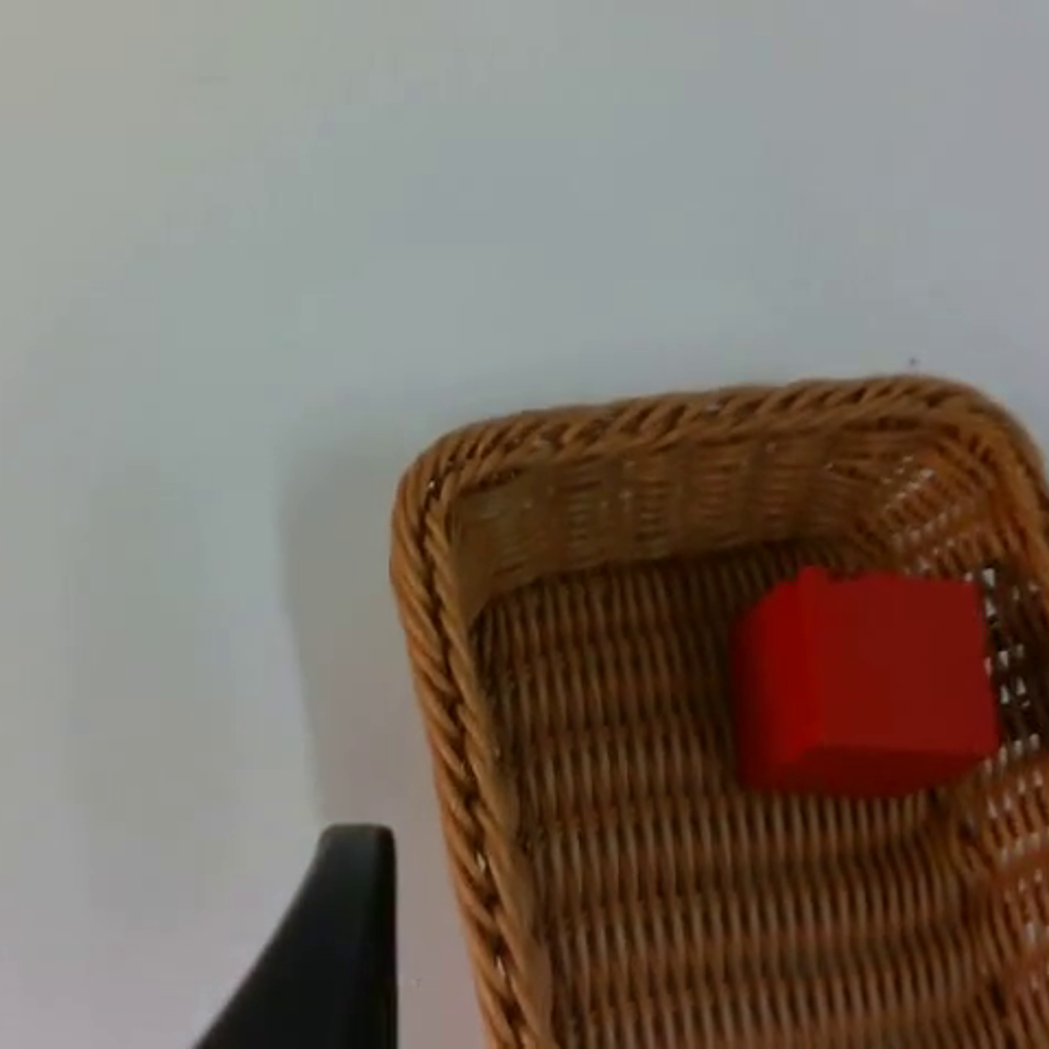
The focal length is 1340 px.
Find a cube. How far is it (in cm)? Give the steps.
Location: (866, 680)
Edge pixels: (735, 682), (991, 682)
Apparent size = 991 - 735 = 256 px
True size ≈ 6.8 cm
Distance from the camera = focal length · true size / apparent size = 1340 · 6.8 / 256 = 35.6 cm
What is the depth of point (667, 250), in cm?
47.4
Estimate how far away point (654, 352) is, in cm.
45.8
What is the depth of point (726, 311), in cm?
46.8
